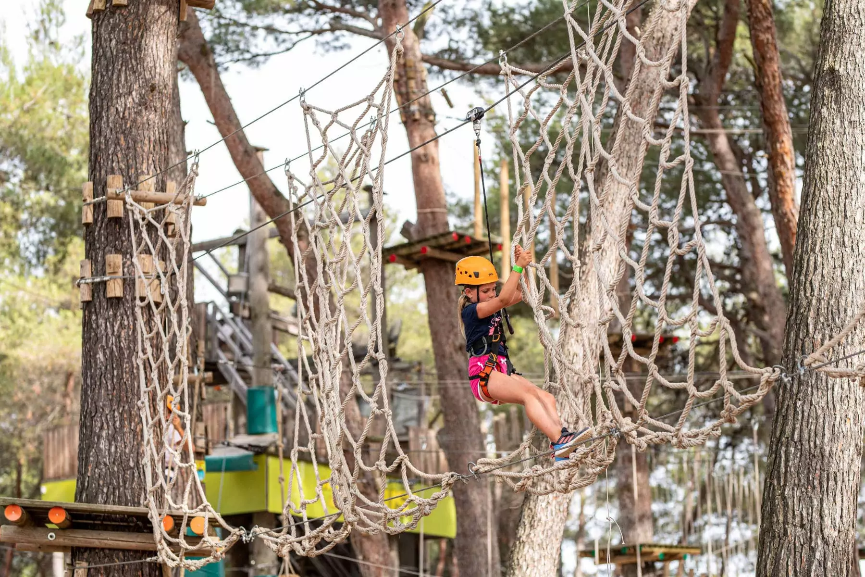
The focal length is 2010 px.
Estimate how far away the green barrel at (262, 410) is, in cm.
1407.8
